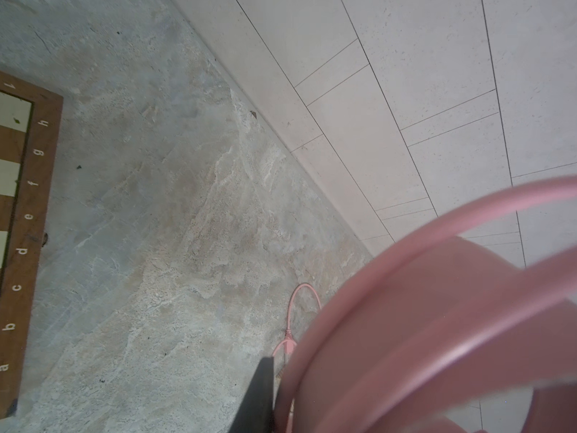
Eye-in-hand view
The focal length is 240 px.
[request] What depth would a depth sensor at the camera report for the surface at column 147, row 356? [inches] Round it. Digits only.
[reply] 10
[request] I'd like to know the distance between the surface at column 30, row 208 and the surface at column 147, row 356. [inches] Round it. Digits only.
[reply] 7
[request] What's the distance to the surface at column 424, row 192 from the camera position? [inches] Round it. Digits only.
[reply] 21
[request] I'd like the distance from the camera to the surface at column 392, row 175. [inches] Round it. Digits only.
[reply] 20
